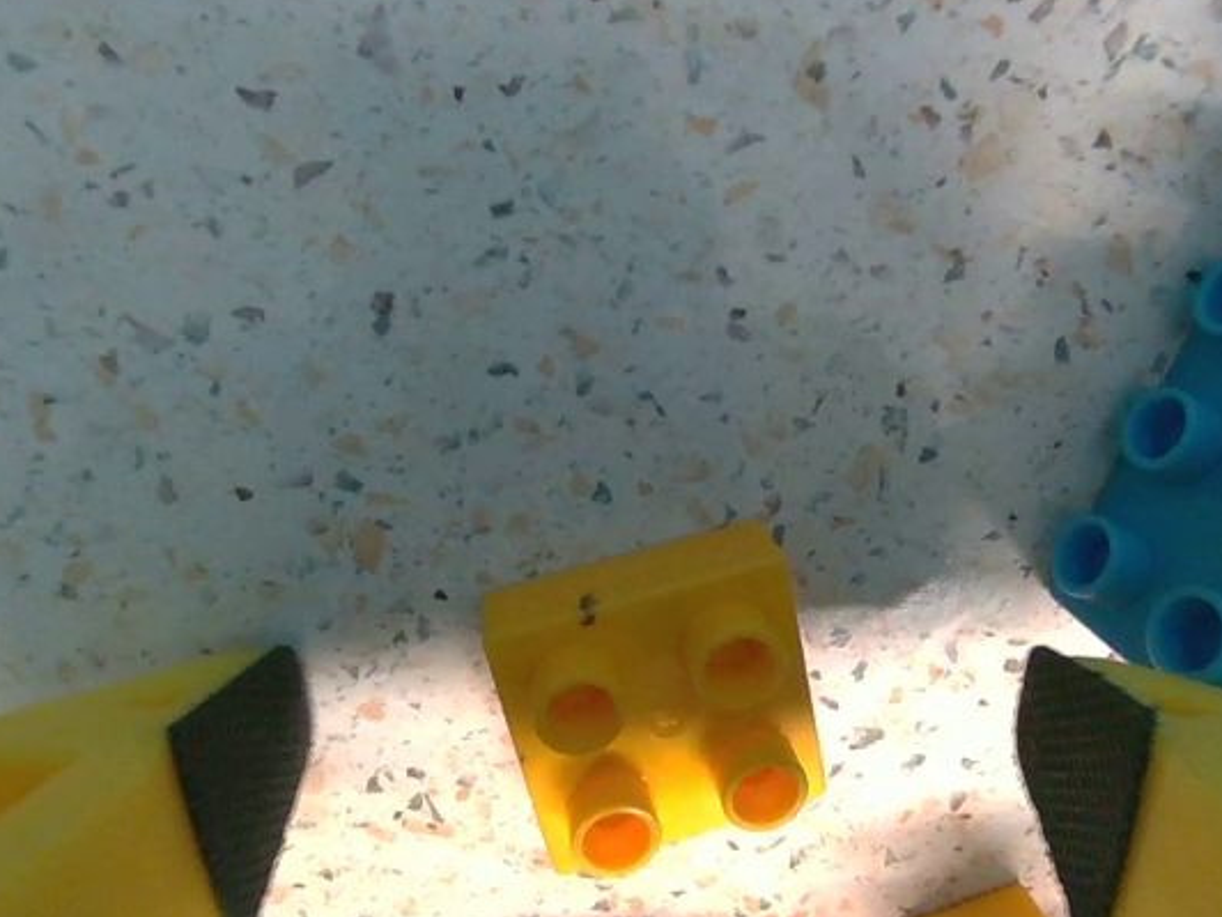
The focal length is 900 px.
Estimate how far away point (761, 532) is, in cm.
9.7
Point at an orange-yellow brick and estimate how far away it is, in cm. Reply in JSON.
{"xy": [646, 669], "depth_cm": 9.0}
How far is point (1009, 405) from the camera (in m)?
0.10
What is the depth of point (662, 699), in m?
0.09
